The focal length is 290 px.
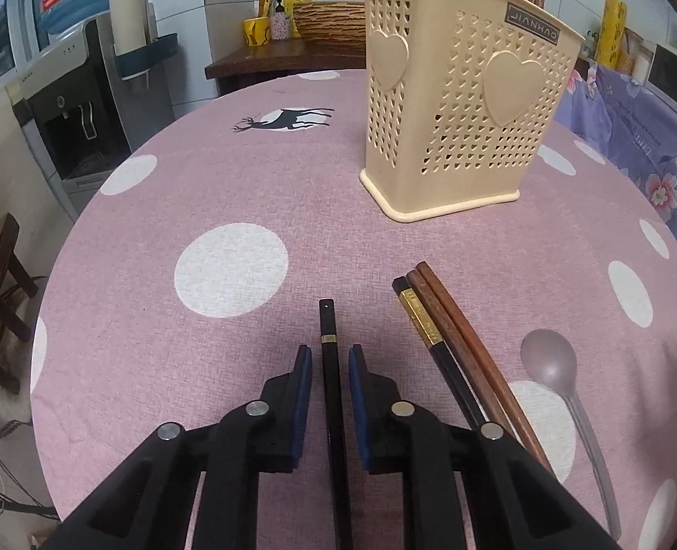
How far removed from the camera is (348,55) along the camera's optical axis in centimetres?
53.4

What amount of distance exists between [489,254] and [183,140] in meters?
0.311

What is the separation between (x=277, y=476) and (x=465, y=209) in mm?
199

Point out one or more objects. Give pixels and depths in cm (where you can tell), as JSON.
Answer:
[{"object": "water dispenser", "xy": [74, 118]}, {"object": "cream perforated utensil holder", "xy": [463, 99], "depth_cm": 11.9}, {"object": "grey spoon", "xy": [553, 365], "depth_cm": 12.4}, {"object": "basket", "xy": [330, 23]}, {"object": "black chopstick", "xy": [333, 389], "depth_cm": 11.8}, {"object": "gold band", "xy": [430, 336]}]

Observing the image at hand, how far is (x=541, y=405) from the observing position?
0.365 feet

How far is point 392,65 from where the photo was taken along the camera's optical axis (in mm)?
119

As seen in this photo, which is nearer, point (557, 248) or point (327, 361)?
point (327, 361)

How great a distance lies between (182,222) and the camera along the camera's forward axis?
0.183m

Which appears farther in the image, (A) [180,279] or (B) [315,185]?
(B) [315,185]

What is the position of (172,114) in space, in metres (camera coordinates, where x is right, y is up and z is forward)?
(-0.509, 0.500, 0.694)

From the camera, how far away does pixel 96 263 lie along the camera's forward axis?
0.160m

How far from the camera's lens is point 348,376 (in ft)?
0.407

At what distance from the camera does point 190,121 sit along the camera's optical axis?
295 millimetres

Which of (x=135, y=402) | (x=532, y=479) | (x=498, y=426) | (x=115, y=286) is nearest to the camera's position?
(x=532, y=479)

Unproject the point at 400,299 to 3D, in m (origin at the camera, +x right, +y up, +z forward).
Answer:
(0.032, -0.013, 0.147)

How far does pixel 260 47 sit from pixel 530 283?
92.2 centimetres

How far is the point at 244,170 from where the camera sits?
21.9cm

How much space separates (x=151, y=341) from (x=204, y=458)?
9.5 centimetres
